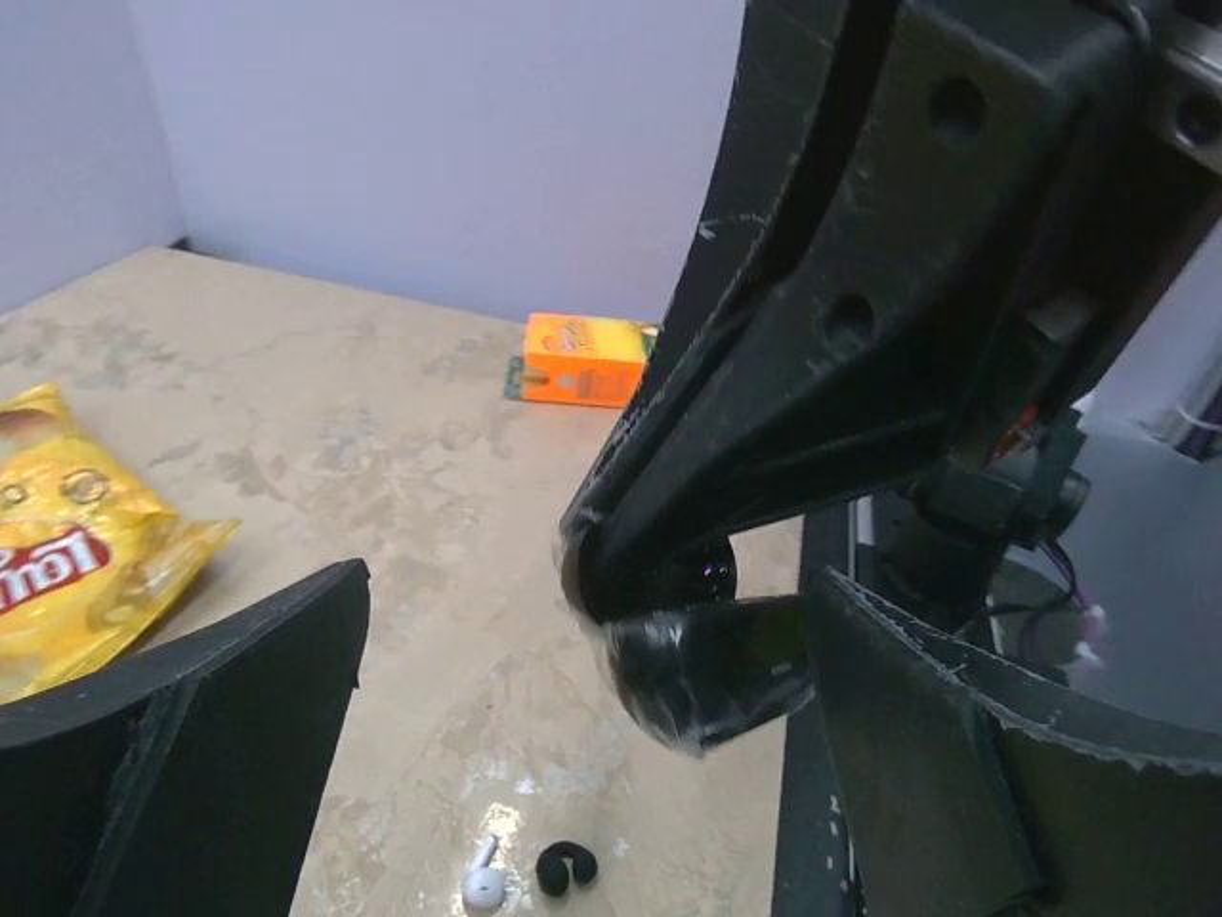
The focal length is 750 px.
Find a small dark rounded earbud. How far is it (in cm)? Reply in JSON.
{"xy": [548, 868], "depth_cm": 32.4}
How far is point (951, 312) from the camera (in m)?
0.12
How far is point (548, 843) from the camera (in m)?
0.34
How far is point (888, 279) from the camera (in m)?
0.10
